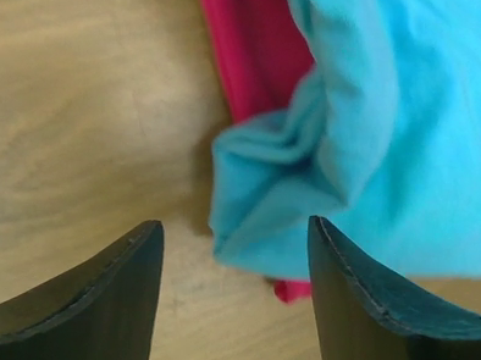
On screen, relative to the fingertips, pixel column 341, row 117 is higher.
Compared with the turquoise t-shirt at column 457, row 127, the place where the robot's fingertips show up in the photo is lower.
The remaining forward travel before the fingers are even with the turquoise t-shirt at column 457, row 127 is 47 mm.
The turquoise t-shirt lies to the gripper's right.
